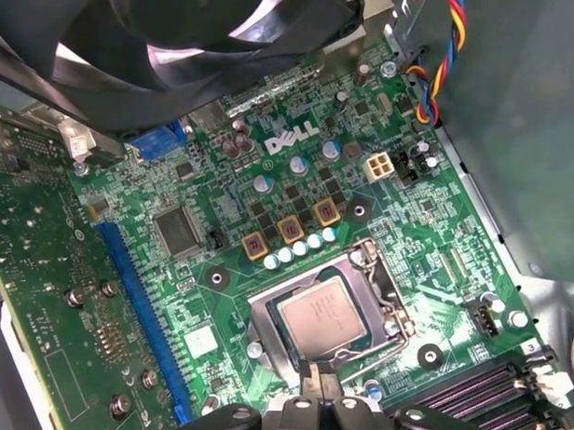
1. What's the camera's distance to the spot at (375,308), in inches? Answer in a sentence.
Relative to the camera, the spot at (375,308) sits at a depth of 6.6in.
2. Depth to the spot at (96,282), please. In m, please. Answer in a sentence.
The spot at (96,282) has a depth from the camera of 0.148m.
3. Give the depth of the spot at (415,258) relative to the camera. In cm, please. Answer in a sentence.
The camera sees the spot at (415,258) at a depth of 17.3cm.
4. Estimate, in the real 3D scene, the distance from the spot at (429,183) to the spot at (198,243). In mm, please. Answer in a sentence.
The Euclidean distance from the spot at (429,183) to the spot at (198,243) measures 114mm.
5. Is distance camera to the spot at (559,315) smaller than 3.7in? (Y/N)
N
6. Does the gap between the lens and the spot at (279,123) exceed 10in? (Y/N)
N
